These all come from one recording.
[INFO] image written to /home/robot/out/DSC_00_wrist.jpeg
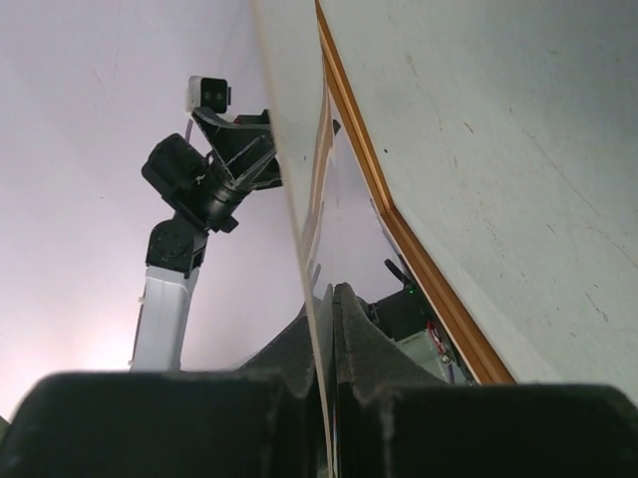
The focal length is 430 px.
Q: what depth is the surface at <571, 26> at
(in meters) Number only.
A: 0.086
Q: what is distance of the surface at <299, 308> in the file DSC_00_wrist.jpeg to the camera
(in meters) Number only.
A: 0.938
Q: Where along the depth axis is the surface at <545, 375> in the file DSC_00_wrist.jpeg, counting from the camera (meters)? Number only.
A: 0.214
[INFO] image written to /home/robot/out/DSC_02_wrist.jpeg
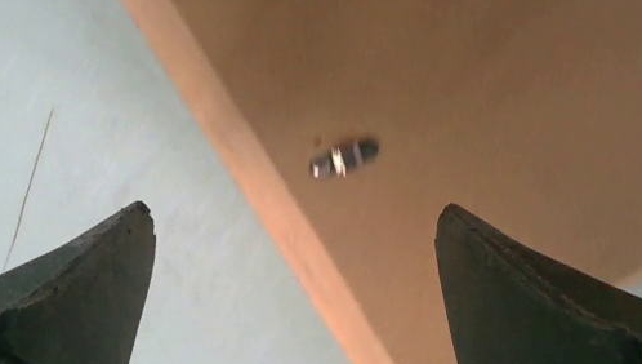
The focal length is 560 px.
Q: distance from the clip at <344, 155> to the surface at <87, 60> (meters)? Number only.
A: 0.090
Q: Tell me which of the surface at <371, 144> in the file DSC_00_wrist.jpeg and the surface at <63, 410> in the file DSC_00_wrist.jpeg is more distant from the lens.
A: surface at <371, 144> in the file DSC_00_wrist.jpeg
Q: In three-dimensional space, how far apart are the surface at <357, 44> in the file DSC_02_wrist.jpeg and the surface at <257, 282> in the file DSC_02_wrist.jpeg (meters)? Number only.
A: 0.102
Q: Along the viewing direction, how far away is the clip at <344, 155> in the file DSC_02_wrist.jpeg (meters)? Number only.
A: 0.184
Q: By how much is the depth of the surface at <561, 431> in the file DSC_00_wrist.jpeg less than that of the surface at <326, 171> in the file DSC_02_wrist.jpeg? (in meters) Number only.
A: 0.156
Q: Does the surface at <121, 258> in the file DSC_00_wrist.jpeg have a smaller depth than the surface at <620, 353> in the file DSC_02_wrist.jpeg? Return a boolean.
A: false
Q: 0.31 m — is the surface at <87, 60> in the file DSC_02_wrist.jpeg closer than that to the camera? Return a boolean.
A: true
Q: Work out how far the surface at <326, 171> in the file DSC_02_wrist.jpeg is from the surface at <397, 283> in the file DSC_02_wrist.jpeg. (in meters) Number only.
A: 0.054
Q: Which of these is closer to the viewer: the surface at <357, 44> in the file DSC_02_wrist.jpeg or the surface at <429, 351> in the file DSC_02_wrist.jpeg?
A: surface at <357, 44> in the file DSC_02_wrist.jpeg
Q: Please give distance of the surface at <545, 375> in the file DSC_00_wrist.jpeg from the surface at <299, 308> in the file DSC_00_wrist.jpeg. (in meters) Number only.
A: 0.746
